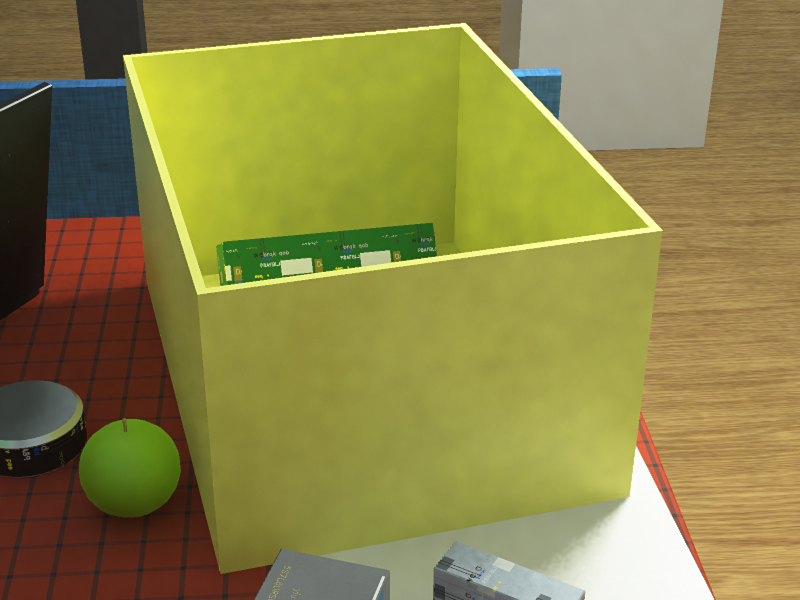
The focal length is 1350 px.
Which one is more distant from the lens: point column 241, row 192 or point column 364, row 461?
point column 241, row 192
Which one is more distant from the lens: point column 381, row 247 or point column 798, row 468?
point column 798, row 468
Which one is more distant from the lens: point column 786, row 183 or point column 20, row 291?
point column 786, row 183
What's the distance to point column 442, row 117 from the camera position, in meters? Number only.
1.23
